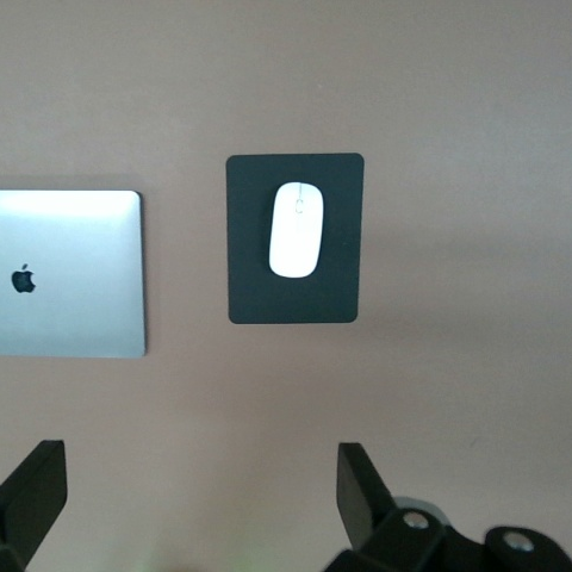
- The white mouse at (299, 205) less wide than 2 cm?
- no
